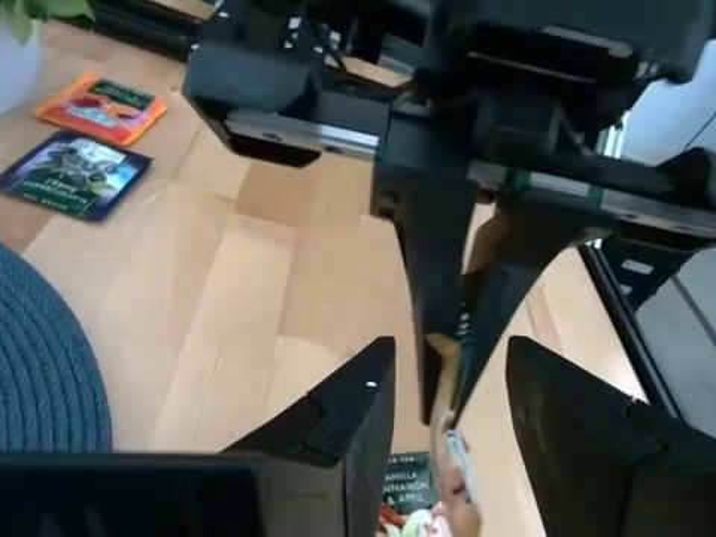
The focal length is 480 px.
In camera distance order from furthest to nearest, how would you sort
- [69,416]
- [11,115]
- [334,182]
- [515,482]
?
[334,182], [11,115], [515,482], [69,416]

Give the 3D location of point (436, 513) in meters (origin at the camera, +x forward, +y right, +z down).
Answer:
(0.238, 0.040, 0.123)

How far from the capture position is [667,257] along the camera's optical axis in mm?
618

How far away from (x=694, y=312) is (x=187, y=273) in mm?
2473

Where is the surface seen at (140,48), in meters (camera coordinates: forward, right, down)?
(0.477, -0.205, -0.209)

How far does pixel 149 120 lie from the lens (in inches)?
15.44

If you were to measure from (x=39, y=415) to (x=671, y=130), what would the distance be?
320.5 cm

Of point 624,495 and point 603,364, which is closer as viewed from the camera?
point 624,495

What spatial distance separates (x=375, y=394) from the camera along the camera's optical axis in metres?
0.077

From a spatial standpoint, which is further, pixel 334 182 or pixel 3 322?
pixel 334 182

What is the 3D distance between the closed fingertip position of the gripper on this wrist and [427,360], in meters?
0.041

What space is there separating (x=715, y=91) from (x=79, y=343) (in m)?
3.177

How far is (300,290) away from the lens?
322 millimetres

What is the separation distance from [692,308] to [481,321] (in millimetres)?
2543

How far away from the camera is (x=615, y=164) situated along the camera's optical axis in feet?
0.473

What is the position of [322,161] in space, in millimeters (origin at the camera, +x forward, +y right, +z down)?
(446, -31, -97)

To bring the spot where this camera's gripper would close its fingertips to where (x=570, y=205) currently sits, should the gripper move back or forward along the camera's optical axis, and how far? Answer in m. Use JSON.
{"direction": "forward", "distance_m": 0.029}

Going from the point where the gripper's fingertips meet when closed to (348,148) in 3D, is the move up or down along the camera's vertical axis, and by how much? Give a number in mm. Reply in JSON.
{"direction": "up", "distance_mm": 57}

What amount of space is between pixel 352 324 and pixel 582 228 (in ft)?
0.636

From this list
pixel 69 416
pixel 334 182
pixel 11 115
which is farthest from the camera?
pixel 334 182

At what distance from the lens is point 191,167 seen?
1.231 ft

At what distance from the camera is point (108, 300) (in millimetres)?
272

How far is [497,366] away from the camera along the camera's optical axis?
1.073 feet

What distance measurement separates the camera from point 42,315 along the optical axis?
0.808ft

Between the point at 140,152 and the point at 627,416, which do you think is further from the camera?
the point at 140,152

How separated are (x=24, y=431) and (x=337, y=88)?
18.8 centimetres

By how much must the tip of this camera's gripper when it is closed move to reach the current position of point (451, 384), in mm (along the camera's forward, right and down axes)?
(38, 9, 15)
